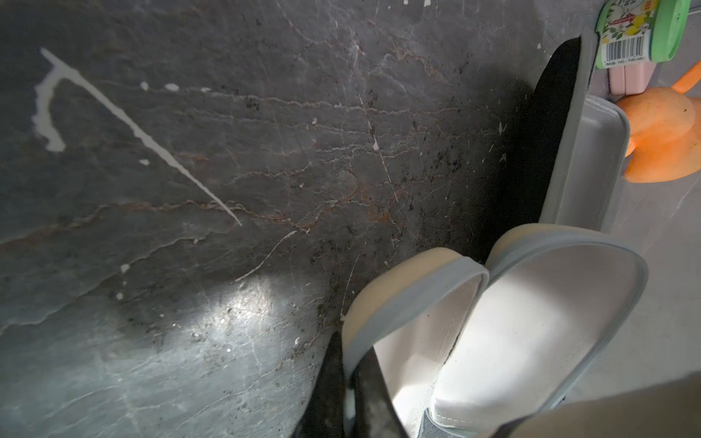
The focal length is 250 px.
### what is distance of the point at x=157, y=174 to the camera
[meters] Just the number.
0.085

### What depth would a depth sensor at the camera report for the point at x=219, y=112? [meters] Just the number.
0.091

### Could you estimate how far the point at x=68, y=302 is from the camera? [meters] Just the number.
0.079

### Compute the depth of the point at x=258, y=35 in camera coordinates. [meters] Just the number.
0.093

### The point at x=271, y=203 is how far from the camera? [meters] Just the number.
0.108

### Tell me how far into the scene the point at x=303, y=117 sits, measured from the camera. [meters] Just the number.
0.108

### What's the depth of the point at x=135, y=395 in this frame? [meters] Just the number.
0.095

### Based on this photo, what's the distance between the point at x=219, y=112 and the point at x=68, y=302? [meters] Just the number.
0.076

